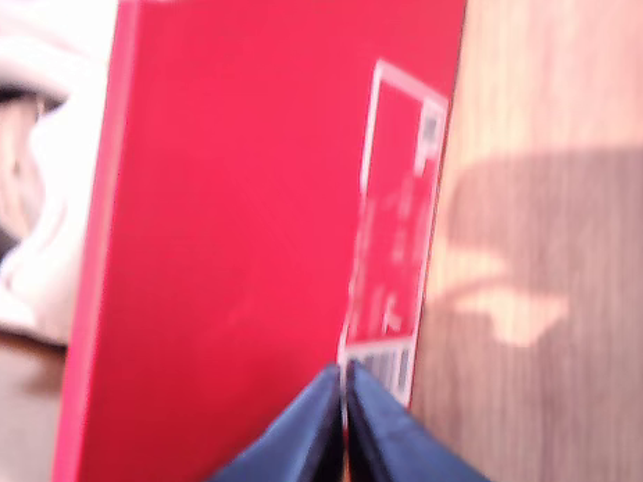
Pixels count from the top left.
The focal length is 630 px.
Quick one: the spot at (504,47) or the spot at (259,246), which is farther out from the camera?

the spot at (504,47)

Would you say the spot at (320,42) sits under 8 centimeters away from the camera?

no

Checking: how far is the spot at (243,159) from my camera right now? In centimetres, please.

11.3 centimeters

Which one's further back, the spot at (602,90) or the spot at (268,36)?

the spot at (602,90)

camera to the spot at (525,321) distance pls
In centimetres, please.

17.0 centimeters

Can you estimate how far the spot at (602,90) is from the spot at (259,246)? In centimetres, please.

10.2 centimeters

